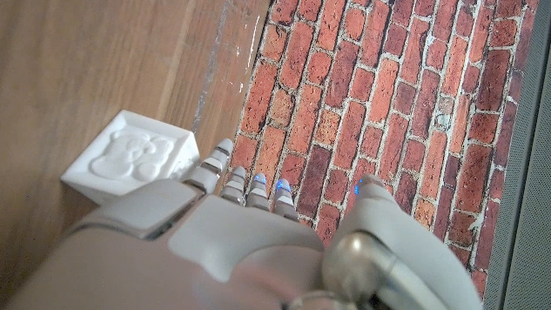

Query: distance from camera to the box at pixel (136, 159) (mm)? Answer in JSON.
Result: {"estimate_mm": 116}
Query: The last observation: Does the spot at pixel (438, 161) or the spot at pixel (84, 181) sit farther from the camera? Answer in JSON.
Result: {"estimate": "spot at pixel (438, 161)"}
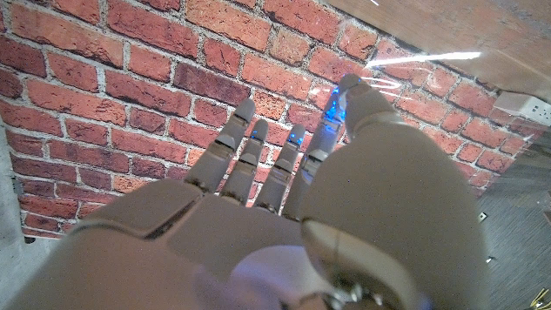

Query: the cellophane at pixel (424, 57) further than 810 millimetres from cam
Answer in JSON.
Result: {"estimate": false}
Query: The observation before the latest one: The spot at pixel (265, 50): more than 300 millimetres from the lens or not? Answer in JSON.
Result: {"estimate": true}
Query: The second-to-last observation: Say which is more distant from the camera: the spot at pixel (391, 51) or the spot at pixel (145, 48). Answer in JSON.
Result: {"estimate": "spot at pixel (391, 51)"}
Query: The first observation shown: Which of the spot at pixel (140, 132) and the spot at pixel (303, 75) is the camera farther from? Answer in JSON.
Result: {"estimate": "spot at pixel (303, 75)"}
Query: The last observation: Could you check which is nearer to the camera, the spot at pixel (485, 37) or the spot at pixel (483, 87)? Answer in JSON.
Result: {"estimate": "spot at pixel (485, 37)"}
